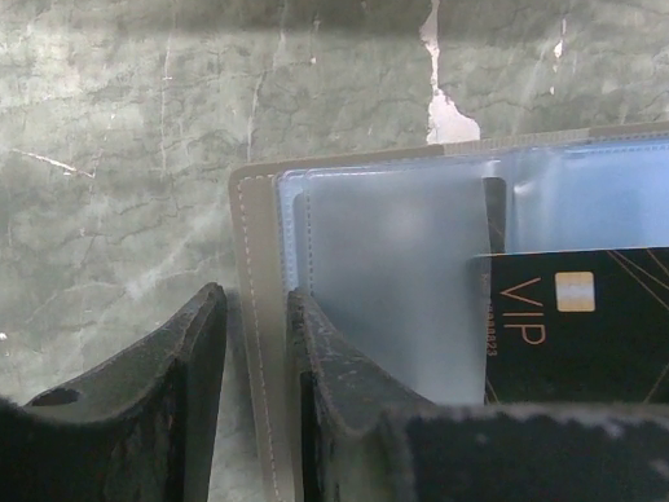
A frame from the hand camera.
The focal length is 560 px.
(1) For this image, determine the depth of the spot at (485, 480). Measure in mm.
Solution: 33 millimeters.
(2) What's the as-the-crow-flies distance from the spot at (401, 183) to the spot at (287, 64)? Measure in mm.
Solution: 44 millimeters.
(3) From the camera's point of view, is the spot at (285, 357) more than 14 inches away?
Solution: No.
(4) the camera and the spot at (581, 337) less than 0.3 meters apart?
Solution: Yes.
